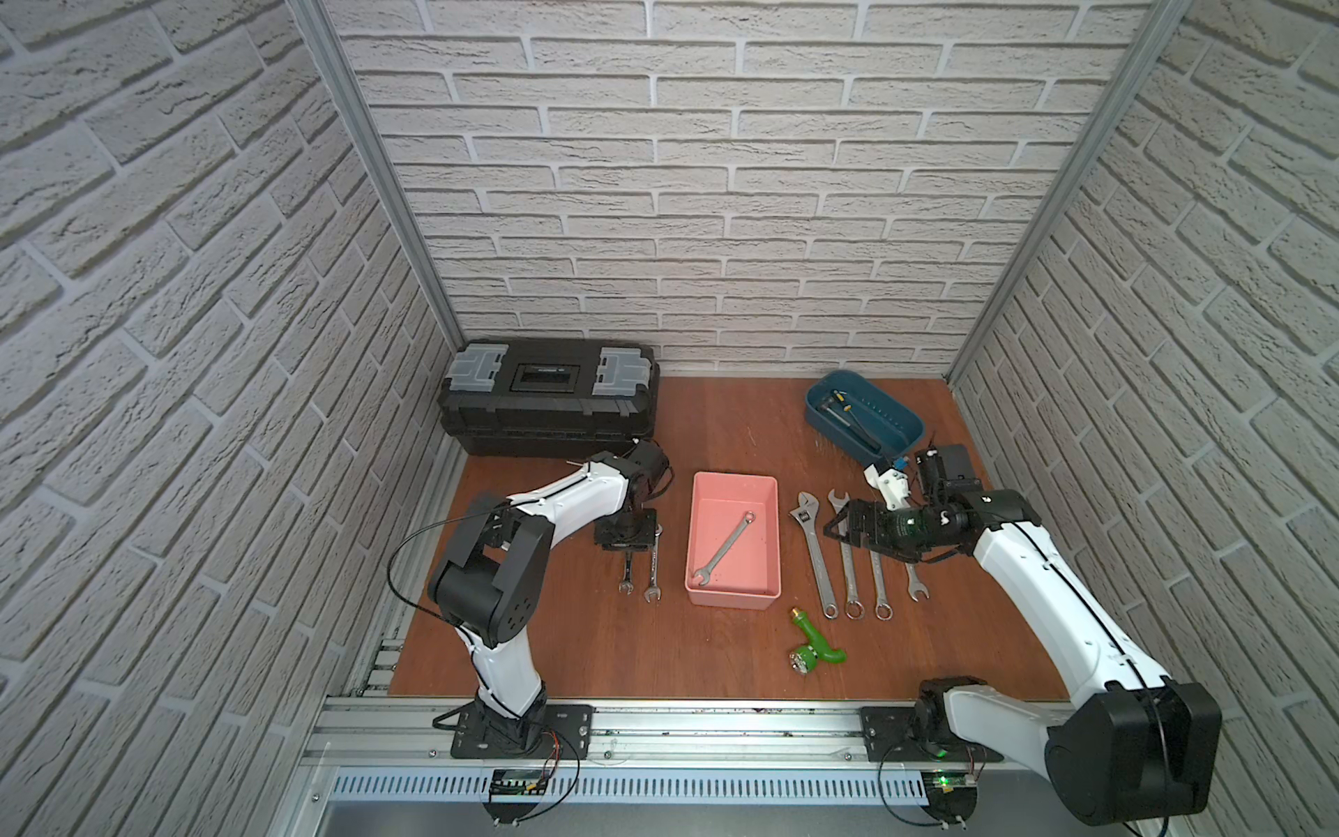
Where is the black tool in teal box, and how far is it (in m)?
(836, 402), 1.170 m
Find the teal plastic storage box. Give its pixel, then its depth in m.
(878, 431), 1.142 m
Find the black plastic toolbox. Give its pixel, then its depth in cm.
(605, 397), 96.1 cm
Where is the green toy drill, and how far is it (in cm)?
(803, 660), 79.2 cm
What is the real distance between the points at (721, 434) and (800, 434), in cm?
17.7
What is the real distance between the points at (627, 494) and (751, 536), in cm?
36.3
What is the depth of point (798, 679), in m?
0.807
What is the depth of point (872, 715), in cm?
76.7
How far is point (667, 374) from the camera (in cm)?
126.3
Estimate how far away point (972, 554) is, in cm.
57.3
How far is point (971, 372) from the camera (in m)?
1.214
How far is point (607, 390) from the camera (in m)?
0.969
